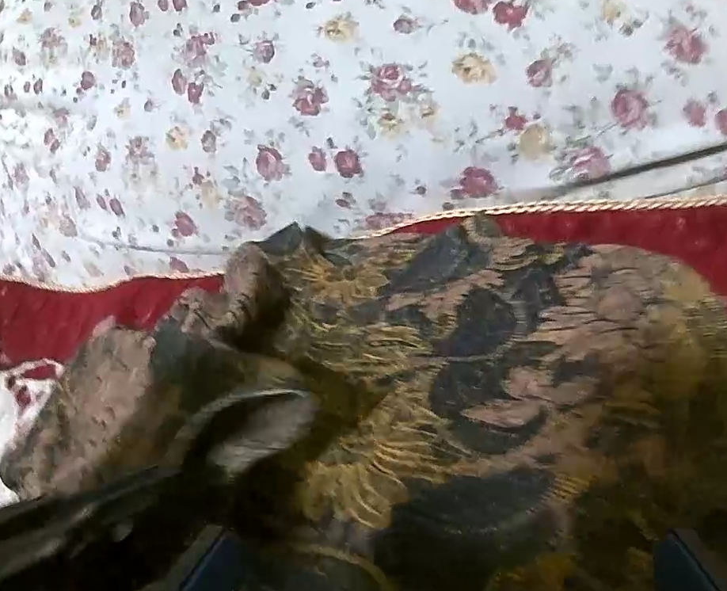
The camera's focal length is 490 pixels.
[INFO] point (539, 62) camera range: 27.6 centimetres
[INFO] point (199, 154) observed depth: 39.7 centimetres
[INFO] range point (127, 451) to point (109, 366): 9.1 centimetres
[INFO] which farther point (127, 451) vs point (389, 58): point (389, 58)
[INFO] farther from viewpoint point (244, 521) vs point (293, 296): point (293, 296)
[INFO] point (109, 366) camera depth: 30.1 centimetres
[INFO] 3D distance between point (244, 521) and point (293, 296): 16.0 centimetres
